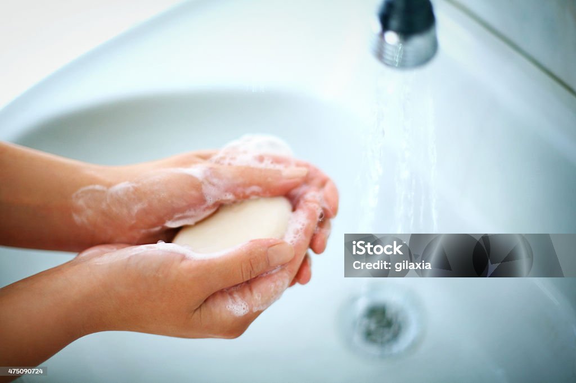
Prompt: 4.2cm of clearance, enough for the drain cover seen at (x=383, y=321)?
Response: No.

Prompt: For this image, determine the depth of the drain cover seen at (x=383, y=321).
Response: About 25.5in.

